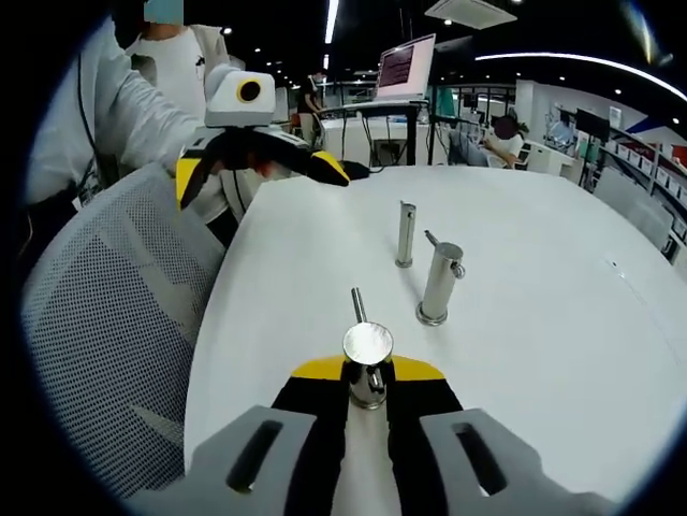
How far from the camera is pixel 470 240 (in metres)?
0.264

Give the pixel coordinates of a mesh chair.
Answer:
(108, 324)

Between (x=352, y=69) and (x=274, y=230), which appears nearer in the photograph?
(x=274, y=230)

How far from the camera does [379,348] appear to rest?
0.101 meters

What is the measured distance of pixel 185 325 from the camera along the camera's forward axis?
0.562 feet

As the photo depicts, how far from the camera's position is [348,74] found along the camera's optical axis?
4082 mm

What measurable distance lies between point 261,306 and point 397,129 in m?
2.006

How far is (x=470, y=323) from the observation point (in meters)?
0.167

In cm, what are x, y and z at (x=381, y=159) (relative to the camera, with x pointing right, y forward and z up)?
(27.6, 259.4, 121.3)

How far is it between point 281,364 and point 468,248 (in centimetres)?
23.2

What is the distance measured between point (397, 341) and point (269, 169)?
8.58 inches

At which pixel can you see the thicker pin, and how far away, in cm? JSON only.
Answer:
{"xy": [439, 282], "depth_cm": 14.6}

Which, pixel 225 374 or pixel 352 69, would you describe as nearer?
pixel 225 374

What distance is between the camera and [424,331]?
165 millimetres

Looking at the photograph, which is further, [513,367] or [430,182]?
[430,182]

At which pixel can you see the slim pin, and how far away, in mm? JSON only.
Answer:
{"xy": [405, 232], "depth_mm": 205}

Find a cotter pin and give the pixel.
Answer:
[356, 304]

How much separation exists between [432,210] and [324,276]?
20.6cm

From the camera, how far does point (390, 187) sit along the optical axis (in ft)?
1.355

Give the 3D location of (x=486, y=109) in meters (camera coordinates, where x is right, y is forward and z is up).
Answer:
(2.909, 3.713, 3.401)

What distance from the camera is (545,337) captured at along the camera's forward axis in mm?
141
